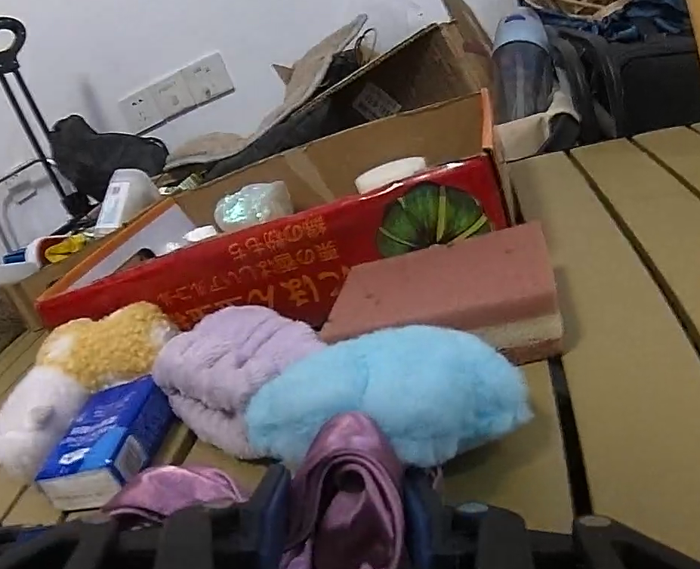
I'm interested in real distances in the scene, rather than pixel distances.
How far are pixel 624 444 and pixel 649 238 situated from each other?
0.155 m

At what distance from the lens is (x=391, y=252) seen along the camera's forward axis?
28.8cm

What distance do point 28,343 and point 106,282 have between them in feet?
1.128

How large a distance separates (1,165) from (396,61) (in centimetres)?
111.1

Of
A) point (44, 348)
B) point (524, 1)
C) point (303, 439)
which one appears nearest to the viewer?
point (303, 439)

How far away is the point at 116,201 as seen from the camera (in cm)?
56.2

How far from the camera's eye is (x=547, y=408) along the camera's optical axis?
19.4 cm

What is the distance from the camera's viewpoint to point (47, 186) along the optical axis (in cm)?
123.8

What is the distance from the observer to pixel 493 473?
0.176 meters

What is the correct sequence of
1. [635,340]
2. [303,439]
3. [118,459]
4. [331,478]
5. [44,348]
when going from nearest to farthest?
[331,478], [303,439], [635,340], [118,459], [44,348]

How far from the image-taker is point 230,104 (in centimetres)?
109.7

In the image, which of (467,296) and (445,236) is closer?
(467,296)

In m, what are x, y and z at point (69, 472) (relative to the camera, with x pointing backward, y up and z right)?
(-0.227, -0.084, -0.131)

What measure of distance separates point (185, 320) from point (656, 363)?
266 mm

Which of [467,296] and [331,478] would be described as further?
[467,296]

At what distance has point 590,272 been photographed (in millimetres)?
269

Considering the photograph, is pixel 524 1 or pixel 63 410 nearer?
pixel 63 410

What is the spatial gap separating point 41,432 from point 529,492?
0.240m

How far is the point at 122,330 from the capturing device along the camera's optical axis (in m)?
0.300

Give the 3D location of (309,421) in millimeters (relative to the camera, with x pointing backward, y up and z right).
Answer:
(-155, -38, -12)

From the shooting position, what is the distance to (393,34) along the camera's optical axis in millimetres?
923

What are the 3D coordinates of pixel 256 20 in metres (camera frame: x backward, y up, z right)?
(-1.011, 0.522, -0.180)

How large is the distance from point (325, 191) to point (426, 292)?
305 millimetres
